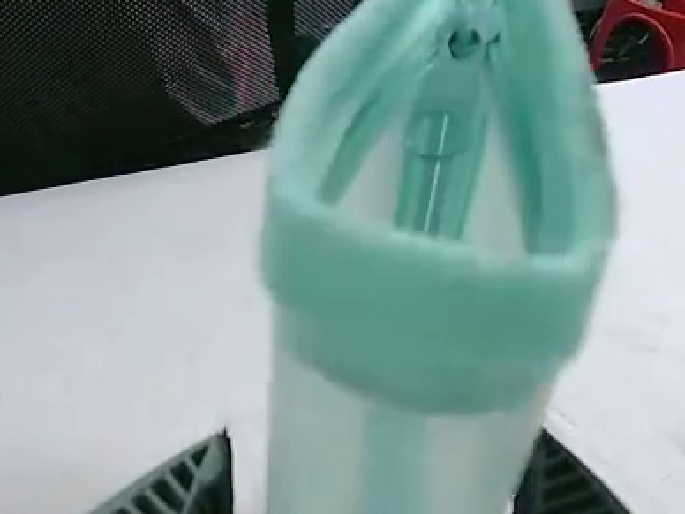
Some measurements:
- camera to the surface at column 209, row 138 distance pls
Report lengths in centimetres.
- ~68.5 centimetres
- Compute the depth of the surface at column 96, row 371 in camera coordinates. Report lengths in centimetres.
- ~35.4 centimetres
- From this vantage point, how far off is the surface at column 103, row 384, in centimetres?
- ~34.7 centimetres
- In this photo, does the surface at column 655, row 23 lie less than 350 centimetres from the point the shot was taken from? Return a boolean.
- true
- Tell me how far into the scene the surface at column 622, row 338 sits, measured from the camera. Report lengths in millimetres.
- ~375 millimetres
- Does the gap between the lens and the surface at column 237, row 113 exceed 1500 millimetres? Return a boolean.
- false
